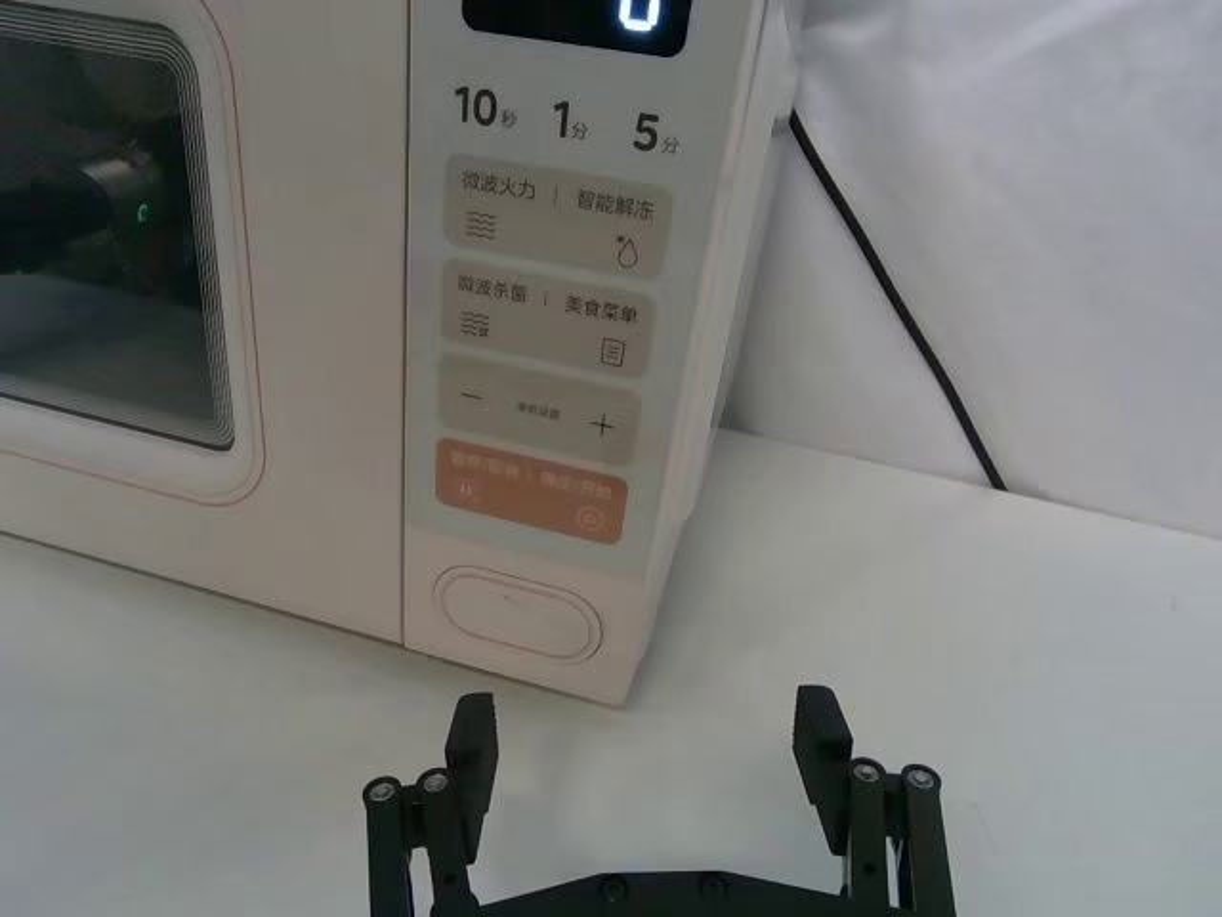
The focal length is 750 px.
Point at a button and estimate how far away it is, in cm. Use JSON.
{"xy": [493, 606], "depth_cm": 24.6}
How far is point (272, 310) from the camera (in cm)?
22.0
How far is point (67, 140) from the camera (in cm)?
21.6
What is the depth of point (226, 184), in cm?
20.7
